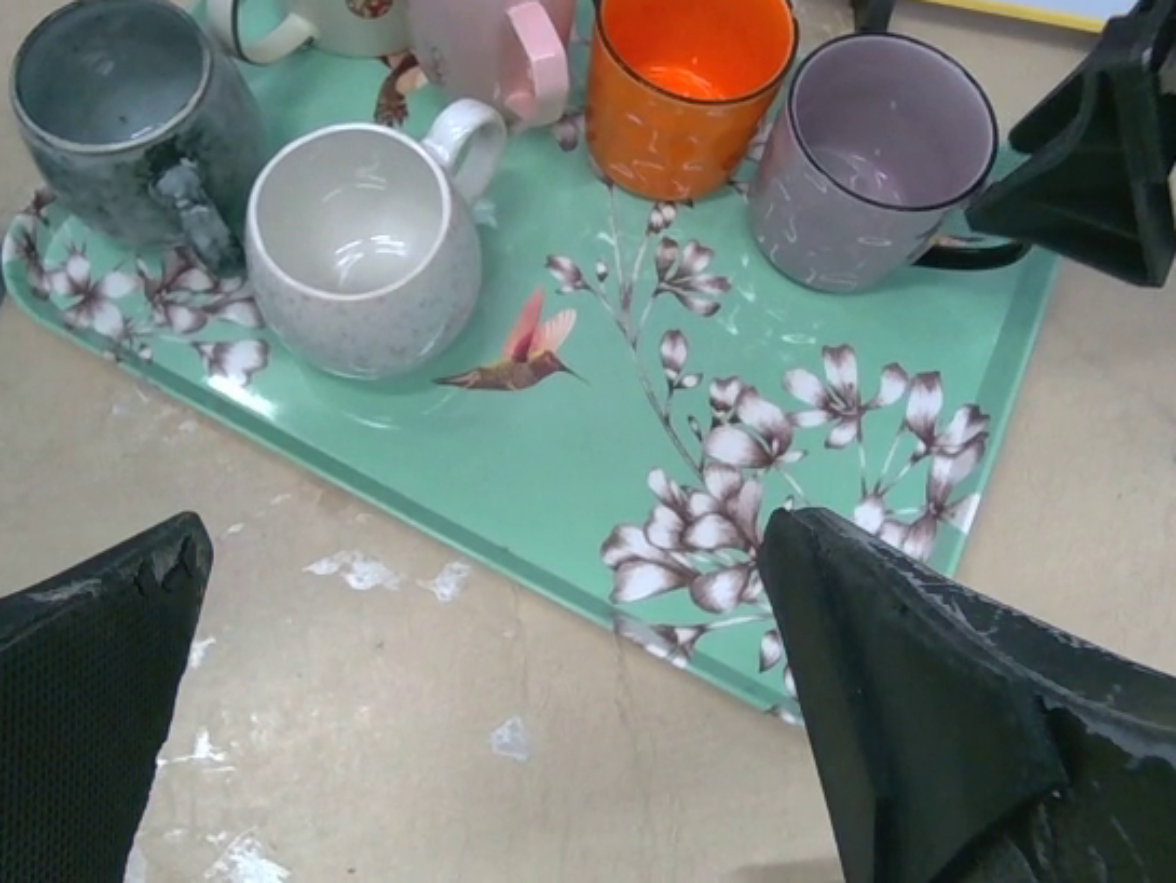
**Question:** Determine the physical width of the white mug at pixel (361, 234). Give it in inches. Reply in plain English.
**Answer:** The real-world width of the white mug at pixel (361, 234) is close to 3.5 in.

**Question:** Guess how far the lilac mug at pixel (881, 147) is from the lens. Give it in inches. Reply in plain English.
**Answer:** Looking through the camera, the lilac mug at pixel (881, 147) is about 17.4 in away.

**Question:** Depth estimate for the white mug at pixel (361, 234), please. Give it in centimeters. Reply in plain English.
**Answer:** The estimated depth of the white mug at pixel (361, 234) from the camera is 40.0 cm.

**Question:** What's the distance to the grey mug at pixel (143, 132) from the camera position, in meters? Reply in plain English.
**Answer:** The distance from the camera to the grey mug at pixel (143, 132) is 0.377 m.

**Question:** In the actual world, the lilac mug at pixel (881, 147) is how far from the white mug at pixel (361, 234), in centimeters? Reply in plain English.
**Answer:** Taking depth into account, the lilac mug at pixel (881, 147) and the white mug at pixel (361, 234) are 24.8 cm apart.

